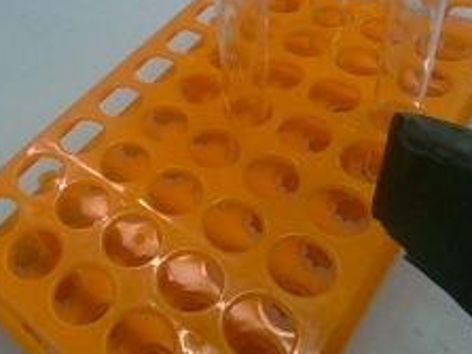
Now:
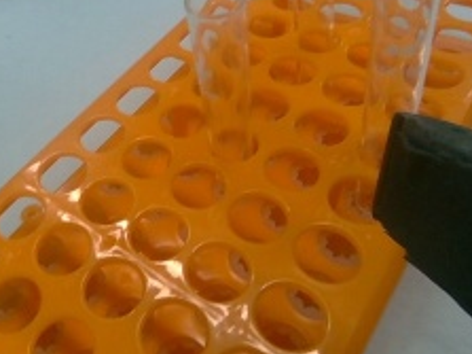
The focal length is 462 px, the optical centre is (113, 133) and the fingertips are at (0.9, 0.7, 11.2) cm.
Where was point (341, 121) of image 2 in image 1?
[354, 90]
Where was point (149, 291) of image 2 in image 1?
[165, 242]
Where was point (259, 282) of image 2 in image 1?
[272, 235]
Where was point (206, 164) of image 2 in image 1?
[222, 128]
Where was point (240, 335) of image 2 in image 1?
[253, 283]
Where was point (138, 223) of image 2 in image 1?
[156, 182]
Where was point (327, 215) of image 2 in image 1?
[339, 175]
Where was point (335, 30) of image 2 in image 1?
[349, 7]
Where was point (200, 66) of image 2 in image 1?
[223, 27]
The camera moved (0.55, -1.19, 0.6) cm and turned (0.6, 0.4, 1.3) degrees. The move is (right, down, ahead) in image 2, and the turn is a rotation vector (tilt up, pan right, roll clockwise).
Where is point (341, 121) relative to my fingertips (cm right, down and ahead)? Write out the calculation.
Same point in image 1: (354, 90)
Lens distortion: small
With the camera's turn undone = (354, 90) rotated by (-0.6, -0.4, -1.3) degrees = (349, 90)
Shift in y = 90 - 121 = -31 px
Pixels from centre = 90 - 133 = -43 px
Depth = (focal length · move down - pixels from centre · move ahead) / shift = (462 · (-1.19) - (-43) · 0.6) / (-31) = (-549.78 - (-25.8)) / (-31) = -523.98 / (-31) = 16.9 cm
Right of the camera = (x - centre x) · depth / focal length = (341 - 113) · 16.9 / 462 = 8.3 cm
Down from the camera = (y - centre y) · depth / focal length = (121 - 133) · 16.9 / 462 = -0.4 cm
Offset = (right, down, depth) - fingertips = (8.3, -0.4, 16.9) - (0.9, 0.7, 11.2) = (7.4, -1.1, 5.7) cm
Between the fingers? no
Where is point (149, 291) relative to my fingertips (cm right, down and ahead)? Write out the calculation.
Same point in image 1: (165, 242)
Lens distortion: small
With the camera's turn undone = (165, 242) rotated by (-0.6, -0.4, -1.3) degrees = (164, 246)
Shift in y = 246 - 291 = -45 px
Pixels from centre = 246 - 133 = 113 px
Depth = (focal length · move down - pixels from centre · move ahead) / shift = (462 · (-1.19) - 113 · 0.6) / (-45) = (-549.78 - 67.8) / (-45) = -617.58 / (-45) = 13.7 cm
Right of the camera = (x - centre x) · depth / focal length = (149 - 113) · 13.7 / 462 = 1.1 cm
Down from the camera = (y - centre y) · depth / focal length = (291 - 133) · 13.7 / 462 = 4.7 cm
Offset = (right, down, depth) - fingertips = (1.1, 4.7, 13.7) - (0.9, 0.7, 11.2) = (0.2, 4.0, 2.5) cm
Between the fingers? no
